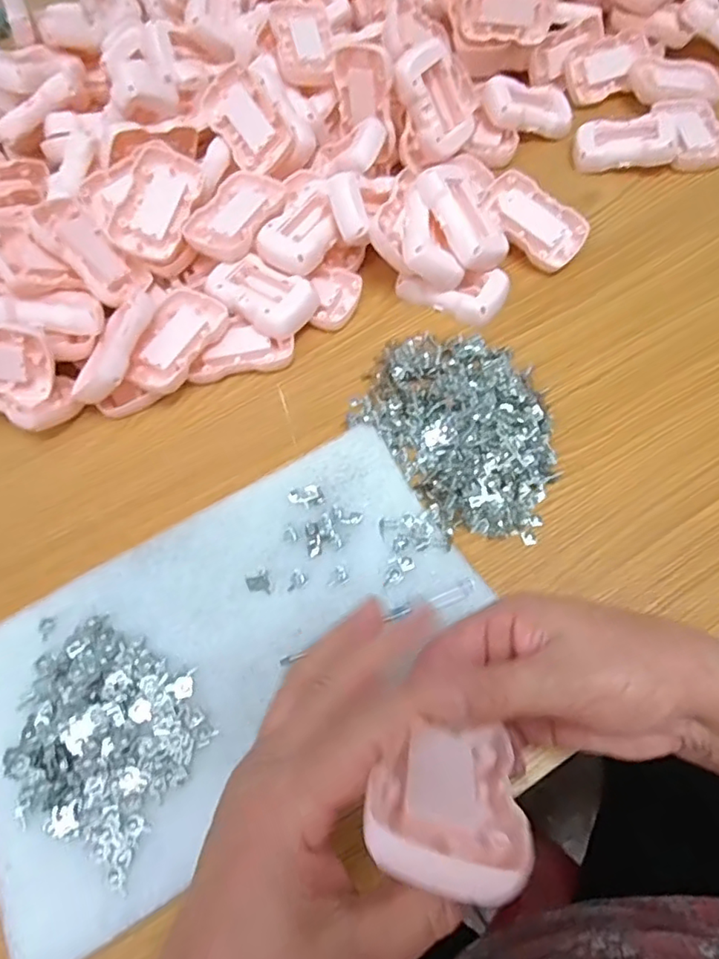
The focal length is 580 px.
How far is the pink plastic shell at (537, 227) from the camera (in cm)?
49.0
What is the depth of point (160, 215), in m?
0.462
